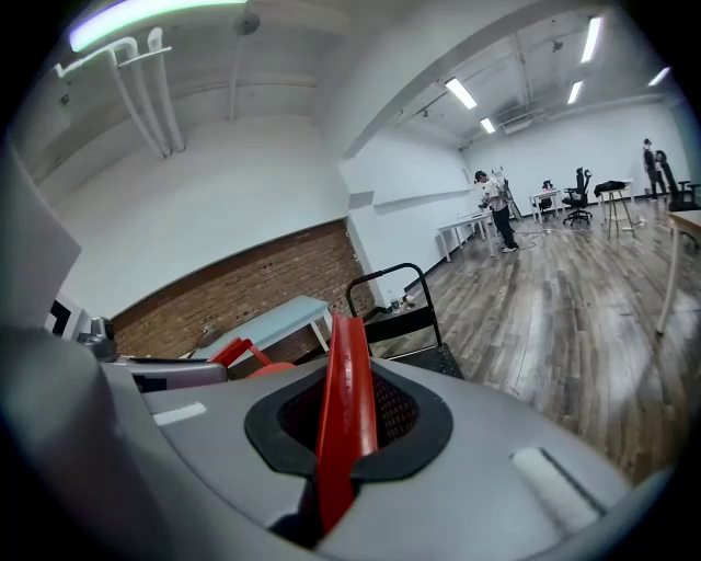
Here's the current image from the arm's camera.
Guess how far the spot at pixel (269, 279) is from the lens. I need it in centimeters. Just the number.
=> 159.0
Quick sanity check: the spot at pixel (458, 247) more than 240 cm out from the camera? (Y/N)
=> Y
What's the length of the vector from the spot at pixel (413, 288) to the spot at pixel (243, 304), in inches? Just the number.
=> 92.0
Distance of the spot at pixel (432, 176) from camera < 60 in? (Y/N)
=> N
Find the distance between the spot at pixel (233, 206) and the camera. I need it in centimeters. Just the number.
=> 129.8
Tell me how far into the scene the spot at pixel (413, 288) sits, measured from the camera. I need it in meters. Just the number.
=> 2.555
